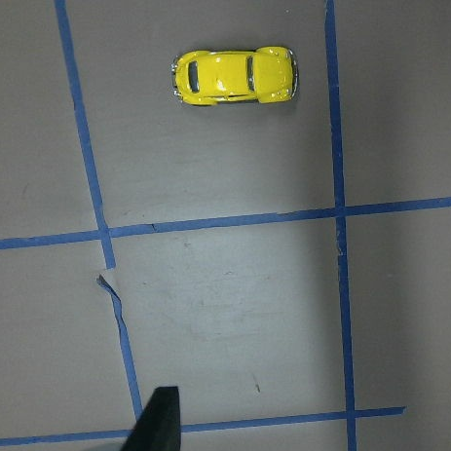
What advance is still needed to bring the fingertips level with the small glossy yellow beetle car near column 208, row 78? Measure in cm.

That'd be 25 cm.

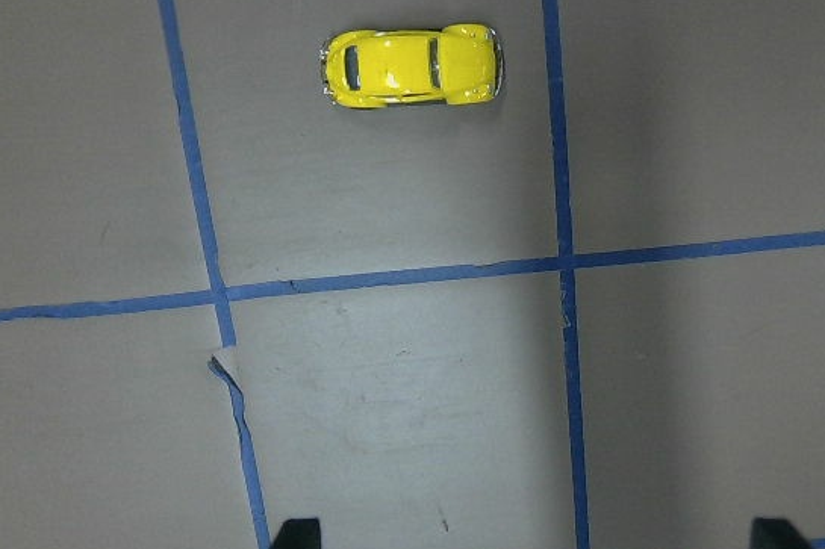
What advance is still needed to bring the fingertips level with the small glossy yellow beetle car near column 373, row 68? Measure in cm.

That'd be 28 cm.

